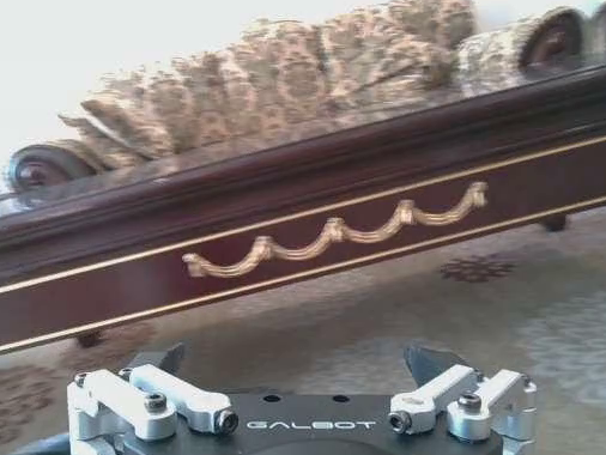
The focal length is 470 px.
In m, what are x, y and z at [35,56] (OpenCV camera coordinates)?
(-1.450, -0.927, 2.466)

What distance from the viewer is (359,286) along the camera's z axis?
4.675 ft

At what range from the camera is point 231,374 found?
109.2 cm

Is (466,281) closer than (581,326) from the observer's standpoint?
No

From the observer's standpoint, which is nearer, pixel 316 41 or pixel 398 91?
pixel 398 91

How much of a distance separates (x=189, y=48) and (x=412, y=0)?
1175 mm

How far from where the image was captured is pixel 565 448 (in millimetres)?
687

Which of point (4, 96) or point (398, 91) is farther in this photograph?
point (4, 96)

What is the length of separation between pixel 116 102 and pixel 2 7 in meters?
0.961

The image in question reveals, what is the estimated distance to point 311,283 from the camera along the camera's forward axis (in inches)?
60.79

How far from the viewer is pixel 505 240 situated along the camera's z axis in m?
1.523

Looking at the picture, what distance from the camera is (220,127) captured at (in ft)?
7.643

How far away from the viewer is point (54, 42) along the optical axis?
8.089ft

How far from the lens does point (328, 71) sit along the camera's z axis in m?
2.365

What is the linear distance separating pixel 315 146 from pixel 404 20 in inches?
76.69

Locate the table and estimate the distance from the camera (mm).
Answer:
(290,243), 705 mm

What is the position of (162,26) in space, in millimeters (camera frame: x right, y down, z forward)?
(-762, -1084, 2517)

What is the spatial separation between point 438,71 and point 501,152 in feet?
5.478
